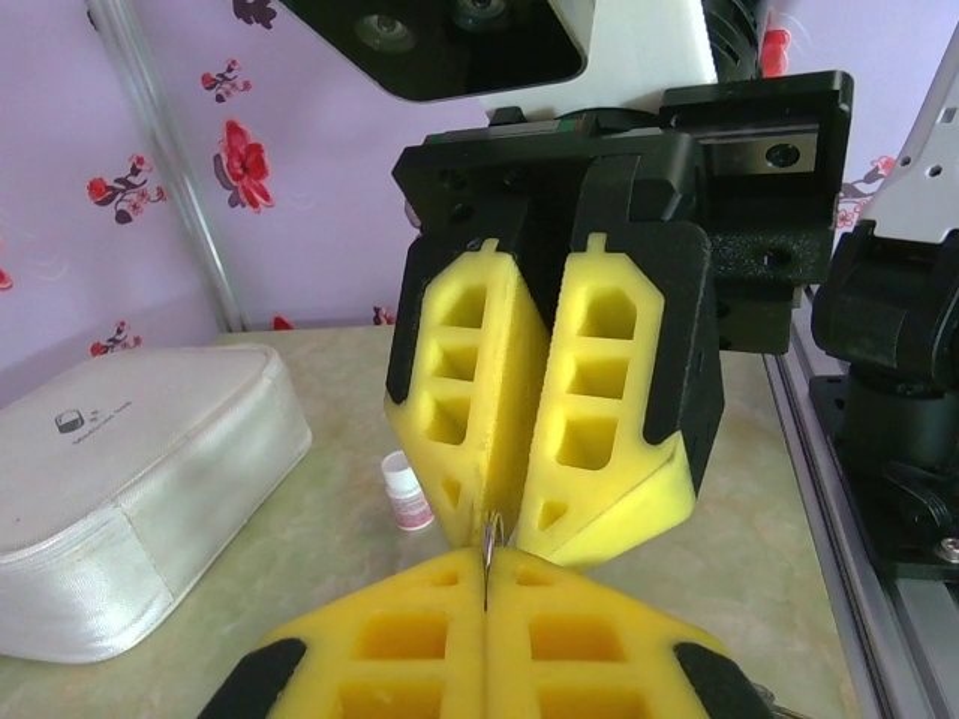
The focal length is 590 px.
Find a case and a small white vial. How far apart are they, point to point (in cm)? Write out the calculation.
Case: at (141, 457), depth ~ 38.3 cm
Small white vial: at (408, 501), depth ~ 39.8 cm
Offset across the image ~ 17.6 cm
Depth offset = 39.8 - 38.3 = 1.5 cm
Total distance = sqrt(offset across the image**2 + depth offset**2) = sqrt(17.6**2 + 1.5**2) = 17.7 cm
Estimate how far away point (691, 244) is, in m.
0.103
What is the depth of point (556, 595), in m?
0.074
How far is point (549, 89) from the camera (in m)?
0.127
